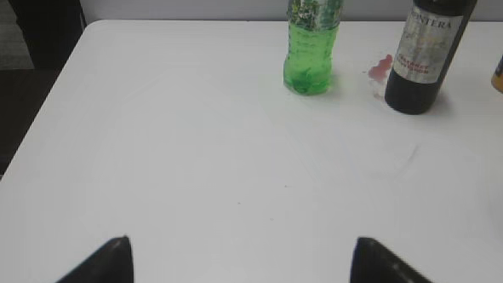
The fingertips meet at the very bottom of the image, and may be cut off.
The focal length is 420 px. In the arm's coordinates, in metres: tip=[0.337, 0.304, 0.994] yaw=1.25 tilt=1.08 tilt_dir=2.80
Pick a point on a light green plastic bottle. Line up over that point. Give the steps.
Light green plastic bottle: at (315, 29)
Spot straight below the gripper: below the image
Error right in the image ≈ 0.090 m
Error up in the image ≈ 0.350 m
Image right, in the arm's axes = (cos(yaw), sin(yaw)) = (cos(1.25), sin(1.25)) = (0.315, 0.949)
Image up, in the arm's axes = (-sin(yaw), cos(yaw)) = (-0.949, 0.315)
Move = error right × image right + error up × image up = 0.090 × (0.315, 0.949) + 0.350 × (-0.949, 0.315) = (-0.304, 0.196) m
Target = tip + move = (0.337, 0.304) + (-0.304, 0.196) = (0.033, 0.500) m
Length of the move = √((-0.304)² + 0.196²) = 0.362 m
Lined up before moving (within 0.02 m)? 0.362 ≥ 0.02, so no
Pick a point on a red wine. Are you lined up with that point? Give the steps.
Red wine: at (430, 41)
Spot straight below the gripper: below the image
Error right in the image ≈ 0.200 m
Error up in the image ≈ 0.314 m
Image right, in the arm's axes = (cos(yaw), sin(yaw)) = (cos(1.25), sin(1.25)) = (0.315, 0.949)
Image up, in the arm's axes = (-sin(yaw), cos(yaw)) = (-0.949, 0.315)
Move = error right × image right + error up × image up = 0.200 × (0.315, 0.949) + 0.314 × (-0.949, 0.315) = (-0.235, 0.289) m
Target = tip + move = (0.337, 0.304) + (-0.235, 0.289) = (0.102, 0.593) m
Length of the move = √((-0.235)² + 0.289²) = 0.372 m
Lined up (within 0.02 m)? 0.372 ≥ 0.02, so no
